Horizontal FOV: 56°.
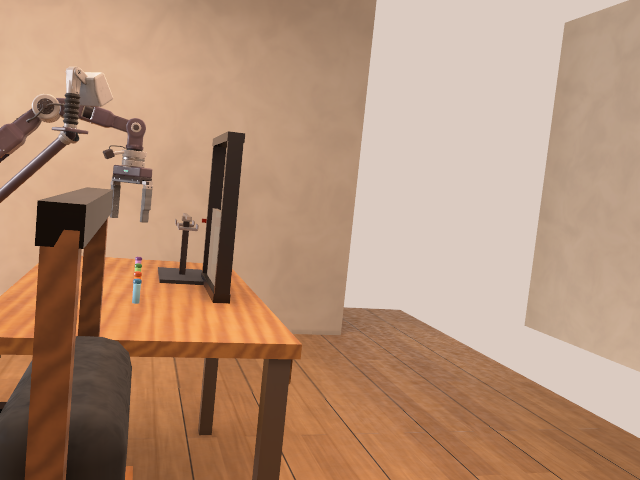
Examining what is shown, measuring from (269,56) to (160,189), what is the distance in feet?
4.438

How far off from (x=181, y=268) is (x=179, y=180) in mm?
2387

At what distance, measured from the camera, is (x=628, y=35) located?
5330 mm

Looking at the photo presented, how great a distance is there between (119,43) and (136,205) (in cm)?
119.8

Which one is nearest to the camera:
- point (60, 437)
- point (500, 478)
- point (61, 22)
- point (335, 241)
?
point (60, 437)

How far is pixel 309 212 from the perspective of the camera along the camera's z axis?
4.944 metres

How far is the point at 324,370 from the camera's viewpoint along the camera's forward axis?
4.089m

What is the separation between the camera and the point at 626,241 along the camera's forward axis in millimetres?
5178

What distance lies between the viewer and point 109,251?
4.532 metres

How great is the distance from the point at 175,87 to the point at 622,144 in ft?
12.731

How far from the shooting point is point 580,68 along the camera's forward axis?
589.5 centimetres

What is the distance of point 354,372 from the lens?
13.496ft

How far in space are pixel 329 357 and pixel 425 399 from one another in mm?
932

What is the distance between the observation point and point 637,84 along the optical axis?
519.0 centimetres

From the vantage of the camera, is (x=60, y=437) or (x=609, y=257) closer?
(x=60, y=437)

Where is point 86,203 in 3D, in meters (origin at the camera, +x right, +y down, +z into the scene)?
(-0.269, -0.042, 0.686)

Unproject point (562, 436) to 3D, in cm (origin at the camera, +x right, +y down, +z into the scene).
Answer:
(135.2, 109.5, 332.2)

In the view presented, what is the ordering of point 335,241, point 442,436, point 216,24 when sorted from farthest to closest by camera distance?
1. point 335,241
2. point 216,24
3. point 442,436

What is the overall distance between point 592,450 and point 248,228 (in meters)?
2.878

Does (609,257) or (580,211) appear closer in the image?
(609,257)

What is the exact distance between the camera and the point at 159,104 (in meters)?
4.518

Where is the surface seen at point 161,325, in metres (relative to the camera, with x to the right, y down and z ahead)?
(-0.425, 0.229, 1.597)

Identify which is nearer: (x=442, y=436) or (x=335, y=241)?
(x=442, y=436)
